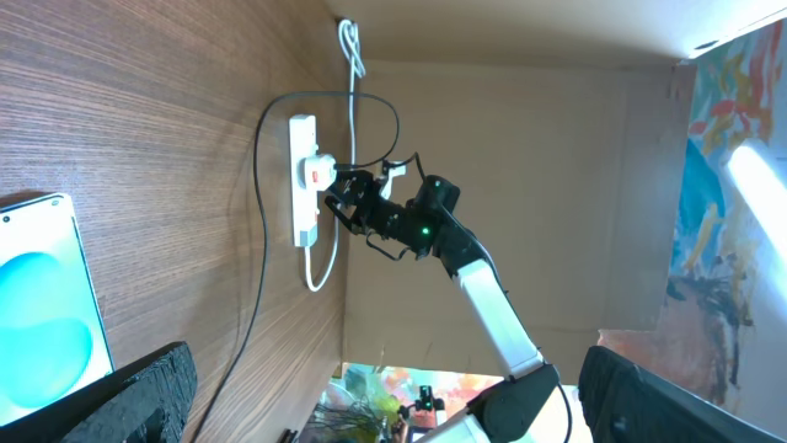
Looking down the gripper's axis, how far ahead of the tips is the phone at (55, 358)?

Approx. 10 centimeters.

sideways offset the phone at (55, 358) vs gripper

I'd say 20 centimeters left.

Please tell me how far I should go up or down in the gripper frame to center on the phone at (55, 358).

Move 10 centimeters down.

